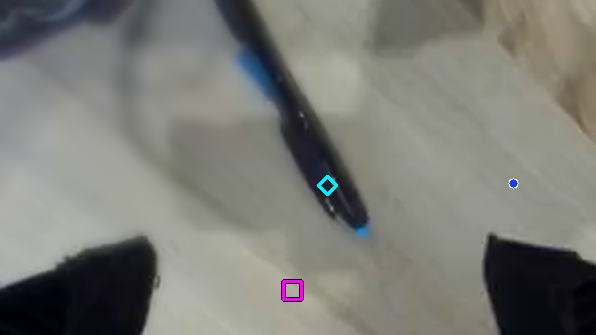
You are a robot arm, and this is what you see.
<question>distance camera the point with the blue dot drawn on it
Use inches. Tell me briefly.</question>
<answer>Depth: 12.3 inches.</answer>
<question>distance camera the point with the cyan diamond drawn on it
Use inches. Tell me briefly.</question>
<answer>12.1 inches from the camera.</answer>
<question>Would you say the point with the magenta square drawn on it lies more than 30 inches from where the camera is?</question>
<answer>no</answer>
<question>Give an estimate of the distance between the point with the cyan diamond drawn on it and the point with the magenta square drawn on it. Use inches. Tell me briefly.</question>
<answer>About 2.3 inches.</answer>
